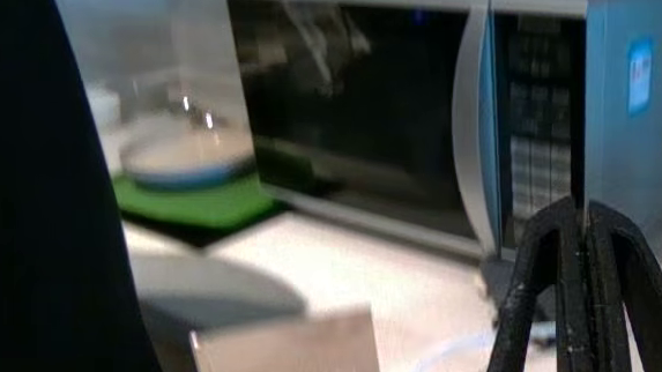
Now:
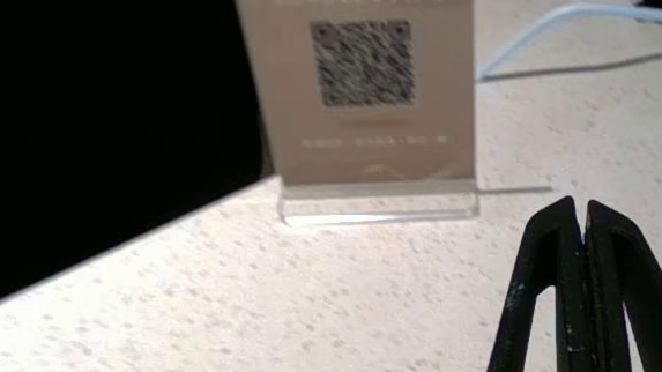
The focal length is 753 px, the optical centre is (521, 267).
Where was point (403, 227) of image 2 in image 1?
out of view
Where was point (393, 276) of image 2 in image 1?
out of view
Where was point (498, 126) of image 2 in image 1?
out of view
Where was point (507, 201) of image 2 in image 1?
out of view
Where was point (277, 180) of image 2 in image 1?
out of view
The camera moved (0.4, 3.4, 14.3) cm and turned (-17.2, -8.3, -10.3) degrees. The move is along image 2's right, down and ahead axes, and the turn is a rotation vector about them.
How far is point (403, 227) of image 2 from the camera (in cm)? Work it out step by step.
Match in image 1: out of view, so can't triangulate
Depth ≈ 37.0 cm
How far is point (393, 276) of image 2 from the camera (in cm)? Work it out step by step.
Match in image 1: out of view, so can't triangulate
Depth ≈ 34.5 cm
